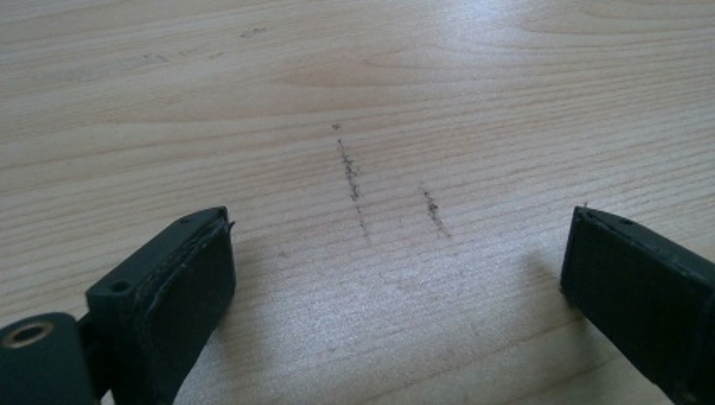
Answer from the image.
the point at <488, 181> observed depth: 113 millimeters
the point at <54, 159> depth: 120 millimeters
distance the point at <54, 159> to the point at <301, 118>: 82 millimeters
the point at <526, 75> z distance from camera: 133 millimeters
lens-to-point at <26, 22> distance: 150 millimeters
